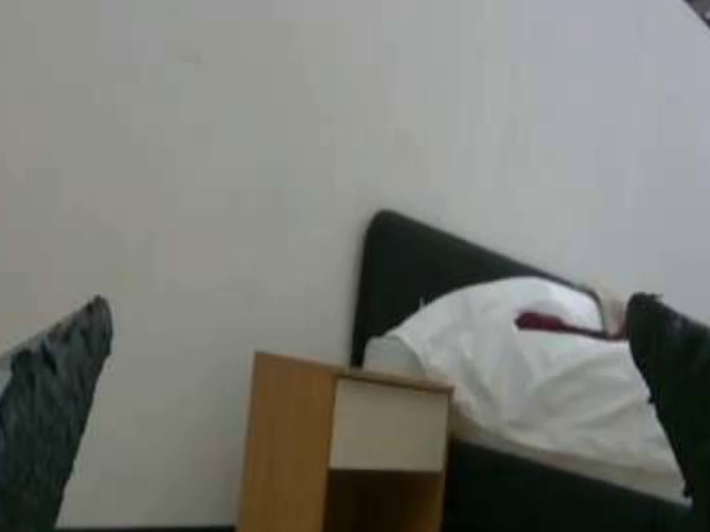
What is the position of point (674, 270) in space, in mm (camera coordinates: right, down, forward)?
(1465, 21, 3022)

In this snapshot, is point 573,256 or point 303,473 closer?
point 303,473

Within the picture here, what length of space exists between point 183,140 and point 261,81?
10.19 inches

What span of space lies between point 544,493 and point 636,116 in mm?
1832

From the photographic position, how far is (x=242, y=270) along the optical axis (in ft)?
5.562

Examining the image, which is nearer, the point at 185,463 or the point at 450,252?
the point at 185,463

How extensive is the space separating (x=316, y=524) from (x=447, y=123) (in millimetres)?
1207

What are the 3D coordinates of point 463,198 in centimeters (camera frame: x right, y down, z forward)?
(36.4, -16.6, 218.9)

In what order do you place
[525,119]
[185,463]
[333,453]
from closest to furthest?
[333,453] → [185,463] → [525,119]

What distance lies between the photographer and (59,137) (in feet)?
4.597

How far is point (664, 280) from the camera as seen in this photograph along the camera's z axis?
9.834 feet

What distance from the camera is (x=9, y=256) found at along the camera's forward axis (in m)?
1.338

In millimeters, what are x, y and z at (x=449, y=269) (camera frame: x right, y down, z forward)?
(302, 11, 2080)

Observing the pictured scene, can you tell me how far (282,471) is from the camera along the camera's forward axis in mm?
1354

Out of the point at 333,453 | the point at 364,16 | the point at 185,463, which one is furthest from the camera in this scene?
the point at 364,16

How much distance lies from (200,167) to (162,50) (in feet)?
0.743

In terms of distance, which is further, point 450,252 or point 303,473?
point 450,252

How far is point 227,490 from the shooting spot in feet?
5.543

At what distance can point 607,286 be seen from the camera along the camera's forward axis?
2.713 meters

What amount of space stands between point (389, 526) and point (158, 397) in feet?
2.033

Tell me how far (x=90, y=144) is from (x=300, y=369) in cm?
62.1

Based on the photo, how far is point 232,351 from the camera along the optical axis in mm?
1685

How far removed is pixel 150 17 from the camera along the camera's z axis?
1528 mm
